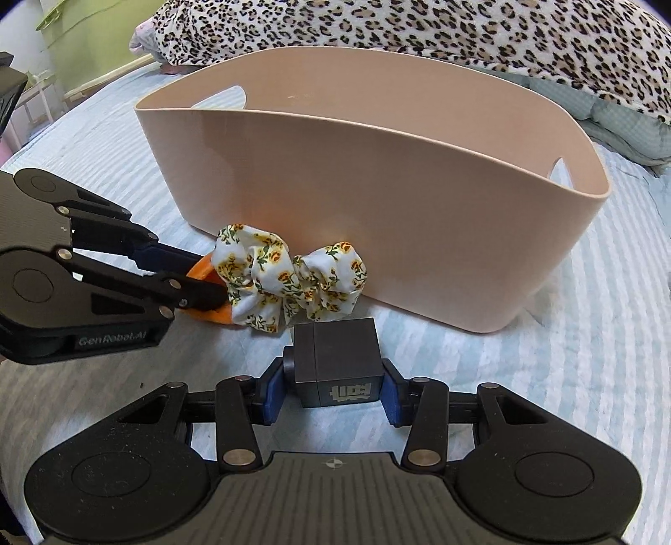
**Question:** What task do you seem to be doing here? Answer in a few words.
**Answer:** Putting small items into a bin

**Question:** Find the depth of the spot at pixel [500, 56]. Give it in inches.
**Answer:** 14.0

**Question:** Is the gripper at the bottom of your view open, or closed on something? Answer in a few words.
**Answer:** Closed on something

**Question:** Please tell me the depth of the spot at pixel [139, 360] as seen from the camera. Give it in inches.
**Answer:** 6.5

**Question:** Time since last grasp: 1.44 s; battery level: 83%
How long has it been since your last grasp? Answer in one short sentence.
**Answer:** It has been 1.44 s since my last grasp.

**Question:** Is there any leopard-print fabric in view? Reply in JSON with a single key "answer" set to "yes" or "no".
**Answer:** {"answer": "yes"}

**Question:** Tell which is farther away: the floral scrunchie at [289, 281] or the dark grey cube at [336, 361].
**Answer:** floral scrunchie

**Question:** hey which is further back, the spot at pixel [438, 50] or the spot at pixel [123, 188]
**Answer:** spot at pixel [438, 50]

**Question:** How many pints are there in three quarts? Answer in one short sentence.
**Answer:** There are six pints in three quarts.

